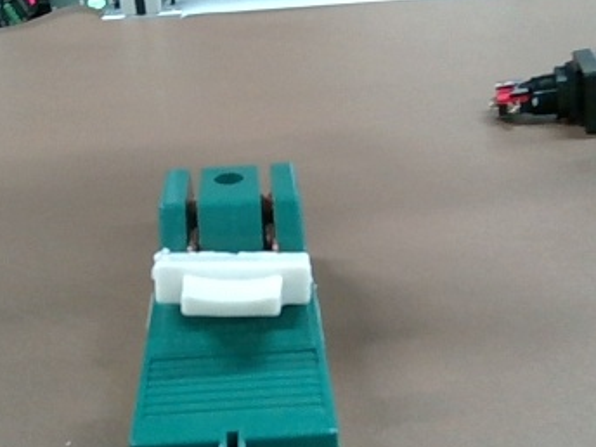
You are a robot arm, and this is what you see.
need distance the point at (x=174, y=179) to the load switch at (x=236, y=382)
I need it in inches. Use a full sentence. Measured in 3D, the distance from the point at (x=174, y=179) to the load switch at (x=236, y=382) is 3.1 in.
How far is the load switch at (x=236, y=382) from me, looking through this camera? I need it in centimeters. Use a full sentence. The distance from the camera to the load switch at (x=236, y=382) is 15.2 cm.
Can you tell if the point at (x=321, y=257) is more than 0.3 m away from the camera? No.
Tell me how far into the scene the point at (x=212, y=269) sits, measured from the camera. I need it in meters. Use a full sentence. The camera is separated from the point at (x=212, y=269) by 0.164 m.
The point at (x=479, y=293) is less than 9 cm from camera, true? No.
